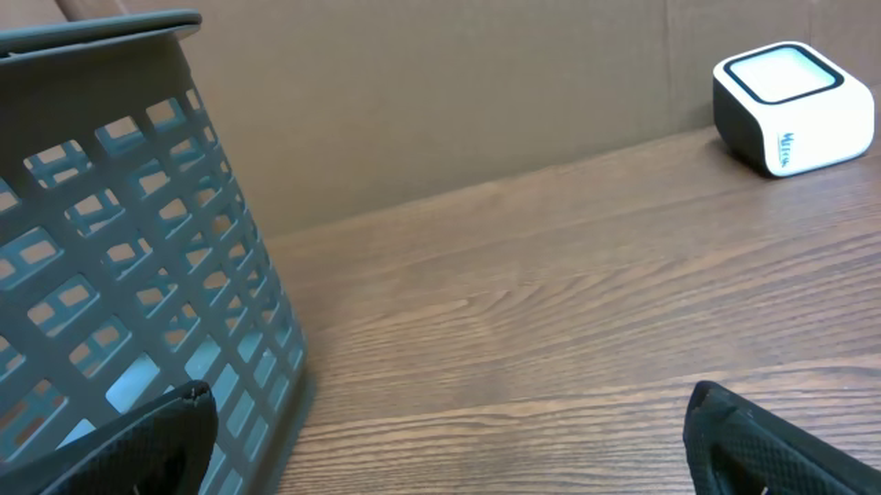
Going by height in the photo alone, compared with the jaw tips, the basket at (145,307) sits higher.
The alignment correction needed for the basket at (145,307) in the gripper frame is 0.14 metres to the left and 0.04 metres down.
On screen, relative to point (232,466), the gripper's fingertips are higher.
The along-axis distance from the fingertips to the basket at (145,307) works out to 0.10 metres.
